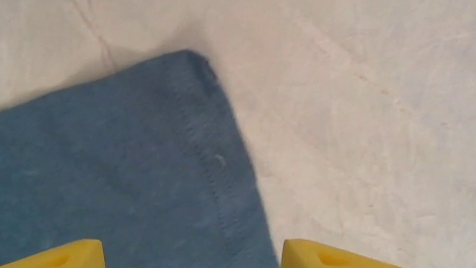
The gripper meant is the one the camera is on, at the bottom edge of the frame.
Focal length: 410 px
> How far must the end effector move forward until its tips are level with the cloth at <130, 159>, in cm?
About 6.4 centimetres, forward only.
